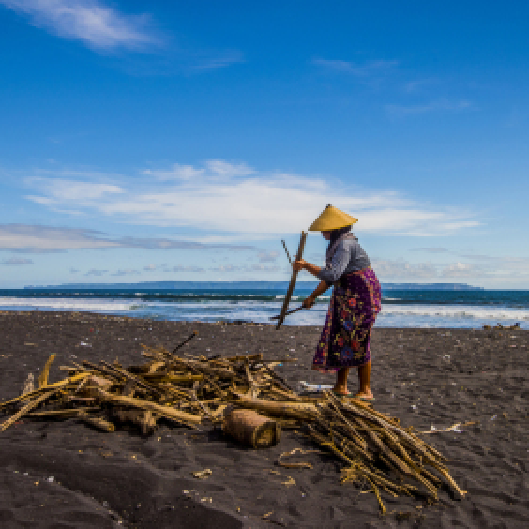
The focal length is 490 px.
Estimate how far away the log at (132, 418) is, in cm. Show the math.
Endpoints: (112, 409), (153, 432)
Actual size ~ 36.5 cm
Size in the image = sqrt((153 - 112)**2 + (432 - 409)**2) = 47 px
Depth = focal length * actual size / size in the image = 490 * 36.5 / 47 = 380.5 cm
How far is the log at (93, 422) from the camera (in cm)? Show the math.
Endpoints: (76, 413), (114, 430)
Actual size ~ 32.2 cm
Size in the image = sqrt((114 - 76)**2 + (430 - 413)**2) = 42 px
Depth = focal length * actual size / size in the image = 490 * 32.2 / 42 = 375.7 cm
